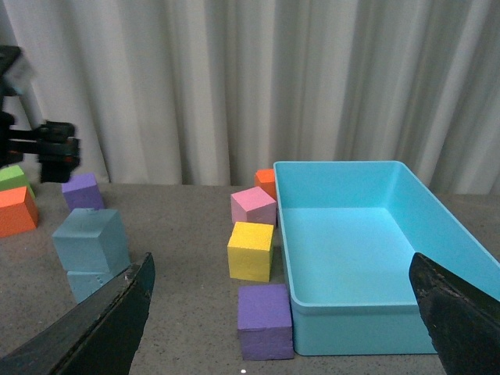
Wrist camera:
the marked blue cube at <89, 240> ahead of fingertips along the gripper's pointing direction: 21.6 centimetres.
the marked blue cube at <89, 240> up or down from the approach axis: Down.
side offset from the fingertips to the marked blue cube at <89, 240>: 20.2 centimetres to the left.
